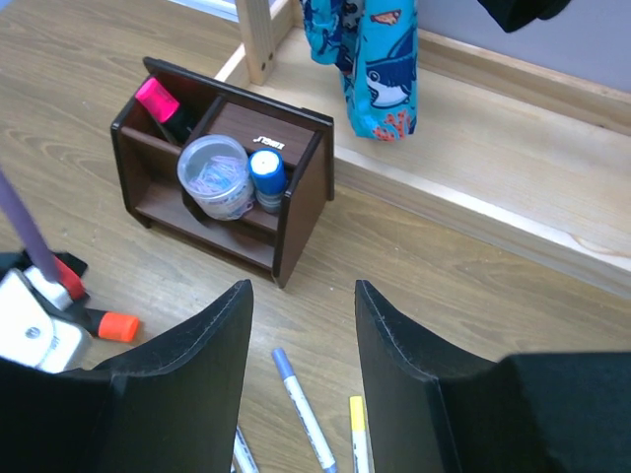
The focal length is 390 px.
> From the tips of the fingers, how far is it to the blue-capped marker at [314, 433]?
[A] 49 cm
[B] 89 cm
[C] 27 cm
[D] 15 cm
C
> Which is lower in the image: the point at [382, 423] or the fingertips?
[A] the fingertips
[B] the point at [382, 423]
B
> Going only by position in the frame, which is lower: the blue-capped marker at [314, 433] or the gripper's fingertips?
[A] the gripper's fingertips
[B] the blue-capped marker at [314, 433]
B
